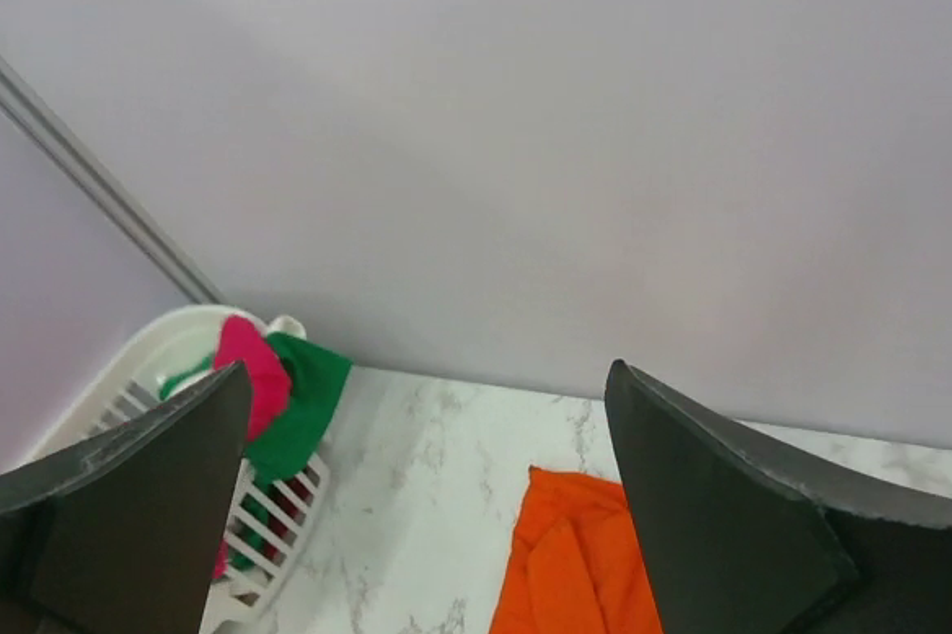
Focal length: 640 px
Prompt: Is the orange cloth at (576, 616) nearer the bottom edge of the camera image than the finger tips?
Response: yes

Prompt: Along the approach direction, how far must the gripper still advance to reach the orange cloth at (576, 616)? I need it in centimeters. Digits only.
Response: 4.6

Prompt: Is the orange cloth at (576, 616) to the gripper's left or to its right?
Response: right

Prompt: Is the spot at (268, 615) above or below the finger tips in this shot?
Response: below

